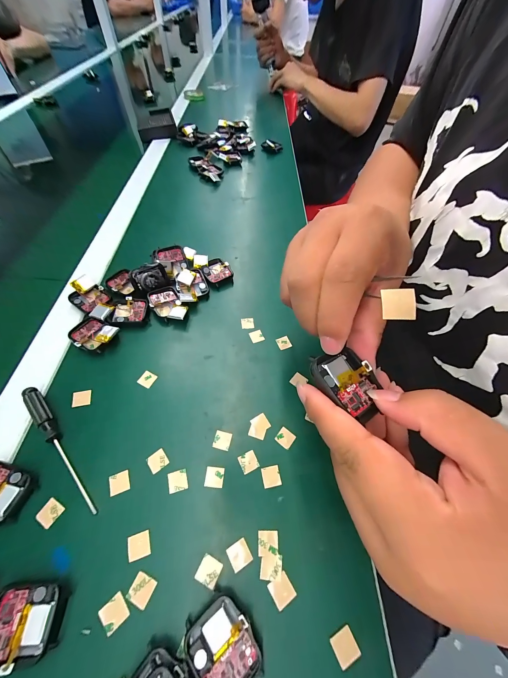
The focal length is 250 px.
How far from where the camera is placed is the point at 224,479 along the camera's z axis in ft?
0.692

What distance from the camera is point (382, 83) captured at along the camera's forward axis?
2.182ft

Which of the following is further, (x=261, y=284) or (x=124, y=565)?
(x=261, y=284)

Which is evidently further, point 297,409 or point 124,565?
point 297,409

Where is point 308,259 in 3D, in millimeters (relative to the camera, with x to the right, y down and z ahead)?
(33, -48, 147)

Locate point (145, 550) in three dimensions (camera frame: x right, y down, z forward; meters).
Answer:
(-0.081, 0.158, 0.184)

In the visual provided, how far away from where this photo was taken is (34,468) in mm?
205

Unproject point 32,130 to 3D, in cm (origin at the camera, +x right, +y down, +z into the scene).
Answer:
(-70.5, -66.1, 78.0)

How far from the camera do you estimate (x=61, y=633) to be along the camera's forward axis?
0.516 ft

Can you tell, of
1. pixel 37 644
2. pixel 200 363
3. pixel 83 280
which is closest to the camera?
pixel 37 644

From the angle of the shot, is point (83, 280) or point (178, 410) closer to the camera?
point (178, 410)

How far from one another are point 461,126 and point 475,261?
0.319ft

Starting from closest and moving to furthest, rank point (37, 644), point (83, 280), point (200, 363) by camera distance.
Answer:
1. point (37, 644)
2. point (200, 363)
3. point (83, 280)

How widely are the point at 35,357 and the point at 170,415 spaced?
0.162 metres

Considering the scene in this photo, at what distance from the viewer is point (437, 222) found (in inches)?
7.11

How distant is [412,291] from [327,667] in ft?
0.780

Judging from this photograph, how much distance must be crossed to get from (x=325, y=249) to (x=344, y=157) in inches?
40.46

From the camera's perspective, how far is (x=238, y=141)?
0.575 m

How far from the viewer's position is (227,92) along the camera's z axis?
2.928 ft

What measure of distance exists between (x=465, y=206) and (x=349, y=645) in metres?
0.300

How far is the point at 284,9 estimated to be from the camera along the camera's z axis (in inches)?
65.42

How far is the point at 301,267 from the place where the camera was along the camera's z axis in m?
0.146

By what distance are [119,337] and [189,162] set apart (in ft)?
1.441
